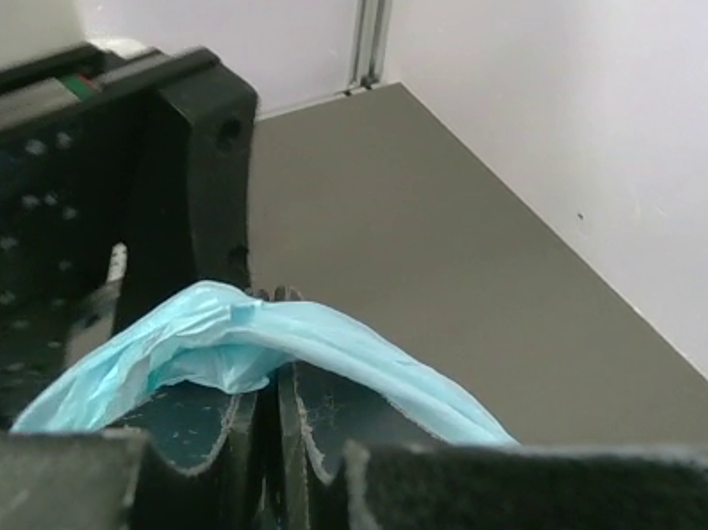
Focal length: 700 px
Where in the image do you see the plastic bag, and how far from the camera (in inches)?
(255, 331), 4.4 inches

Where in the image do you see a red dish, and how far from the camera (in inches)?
Not visible

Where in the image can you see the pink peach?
No pink peach visible

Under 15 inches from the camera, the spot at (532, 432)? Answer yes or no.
No

